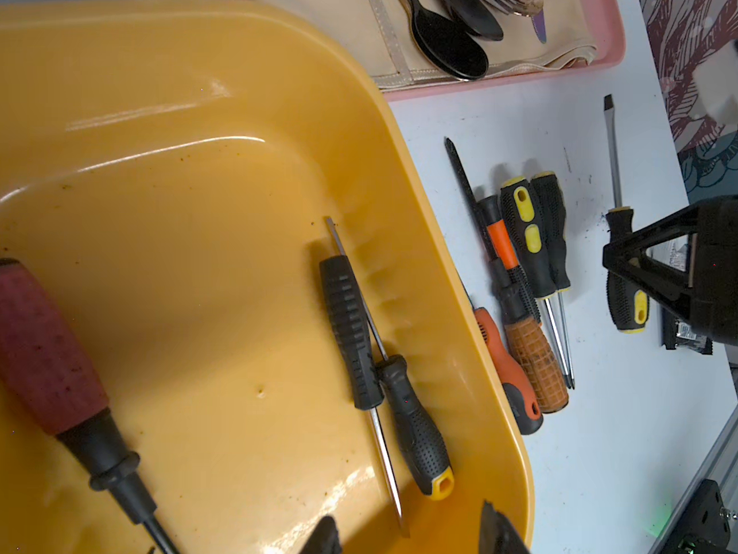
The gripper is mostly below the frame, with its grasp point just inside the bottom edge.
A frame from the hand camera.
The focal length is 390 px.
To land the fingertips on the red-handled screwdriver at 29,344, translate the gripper 0.121 metres to the left, 0.024 metres up and 0.043 metres forward.
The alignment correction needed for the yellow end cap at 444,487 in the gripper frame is 0.019 metres to the right and 0.085 metres down.
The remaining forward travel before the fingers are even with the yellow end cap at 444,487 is 0.083 metres.
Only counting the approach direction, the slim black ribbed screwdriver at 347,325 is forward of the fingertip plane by 0.103 metres.
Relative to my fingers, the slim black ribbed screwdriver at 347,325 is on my left.
